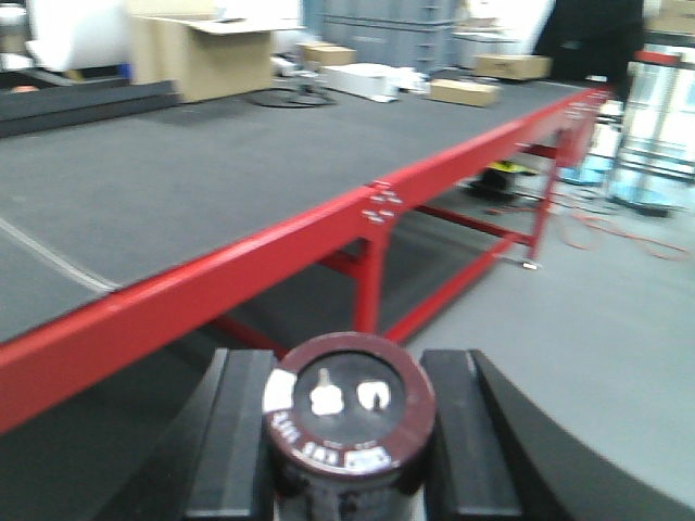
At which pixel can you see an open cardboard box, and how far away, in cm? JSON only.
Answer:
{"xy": [201, 53], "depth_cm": 141.2}

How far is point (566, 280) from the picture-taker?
129.81 inches

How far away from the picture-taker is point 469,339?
2.742m

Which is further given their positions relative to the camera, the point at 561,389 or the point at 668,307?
the point at 668,307

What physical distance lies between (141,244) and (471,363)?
77.5 cm

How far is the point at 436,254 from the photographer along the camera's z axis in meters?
3.540

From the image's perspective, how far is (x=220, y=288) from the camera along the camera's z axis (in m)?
0.791

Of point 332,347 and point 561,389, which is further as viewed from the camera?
point 561,389

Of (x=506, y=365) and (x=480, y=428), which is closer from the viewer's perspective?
(x=480, y=428)

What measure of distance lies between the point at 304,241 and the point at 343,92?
1010 millimetres

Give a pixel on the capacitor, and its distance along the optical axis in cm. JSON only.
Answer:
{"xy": [349, 407], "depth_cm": 9.4}

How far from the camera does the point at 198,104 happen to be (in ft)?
4.760

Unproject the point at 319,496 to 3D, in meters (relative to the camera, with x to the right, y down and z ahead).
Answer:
(-0.005, 0.042, 0.088)

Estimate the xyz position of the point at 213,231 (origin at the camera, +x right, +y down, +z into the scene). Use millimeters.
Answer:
(-212, -17, 844)

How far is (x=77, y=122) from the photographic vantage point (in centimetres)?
123.5

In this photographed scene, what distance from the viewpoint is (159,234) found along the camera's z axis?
832 mm

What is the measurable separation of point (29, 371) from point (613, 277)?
3.386 metres

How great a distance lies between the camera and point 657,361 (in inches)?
103.66

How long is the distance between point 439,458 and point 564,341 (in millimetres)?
2910
